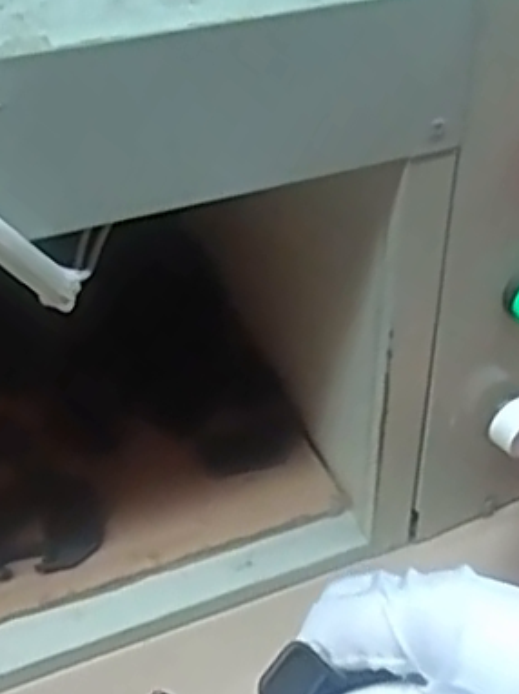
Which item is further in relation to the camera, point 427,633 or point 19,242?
point 427,633

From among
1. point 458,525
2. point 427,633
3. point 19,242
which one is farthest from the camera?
point 458,525

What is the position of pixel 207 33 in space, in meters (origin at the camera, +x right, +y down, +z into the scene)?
(-0.015, -0.090, 0.289)

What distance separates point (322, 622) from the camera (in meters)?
0.33

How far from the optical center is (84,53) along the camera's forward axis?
280mm

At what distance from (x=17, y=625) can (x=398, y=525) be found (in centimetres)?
17.8

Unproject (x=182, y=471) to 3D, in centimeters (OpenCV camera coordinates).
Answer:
(-3.7, 6.0, 50.2)

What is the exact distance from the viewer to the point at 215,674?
447 mm

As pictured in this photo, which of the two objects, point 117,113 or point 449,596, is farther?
point 449,596

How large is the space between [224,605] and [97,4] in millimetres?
270

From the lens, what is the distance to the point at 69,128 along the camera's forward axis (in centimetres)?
29.1

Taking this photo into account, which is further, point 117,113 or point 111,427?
point 111,427

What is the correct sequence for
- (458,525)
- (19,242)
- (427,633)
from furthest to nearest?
(458,525) → (427,633) → (19,242)

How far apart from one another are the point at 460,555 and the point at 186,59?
0.983 ft

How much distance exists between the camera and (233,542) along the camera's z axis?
481 millimetres

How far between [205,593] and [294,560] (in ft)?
0.14

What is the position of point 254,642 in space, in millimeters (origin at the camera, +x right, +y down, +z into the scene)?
(-2, 128, 454)

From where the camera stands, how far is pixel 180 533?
48.0cm

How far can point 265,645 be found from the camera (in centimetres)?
45.6

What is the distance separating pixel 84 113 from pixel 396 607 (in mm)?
178

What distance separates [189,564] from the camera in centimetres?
47.2

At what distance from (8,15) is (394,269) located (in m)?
0.17

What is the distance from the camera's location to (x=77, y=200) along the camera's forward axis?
0.30 metres
